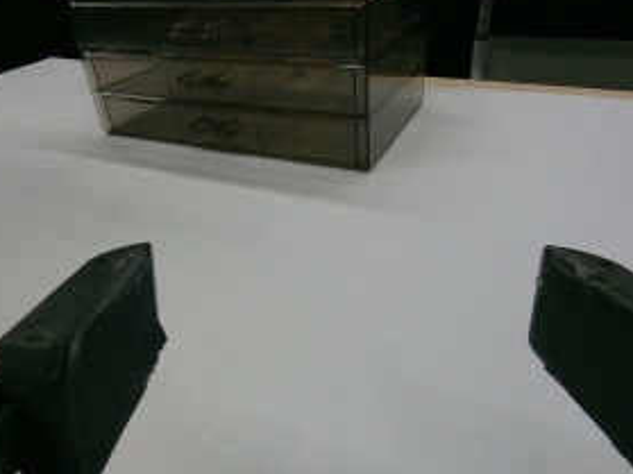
Checking: how far is pixel (527, 51) from my camera right now?

1506 millimeters.

What's farther from the viewpoint: pixel (513, 96) or pixel (584, 402)?

Pixel (513, 96).

Looking at this photo, would you say pixel (625, 69) is nearer to the camera than pixel (588, 277)? True or false?

False.

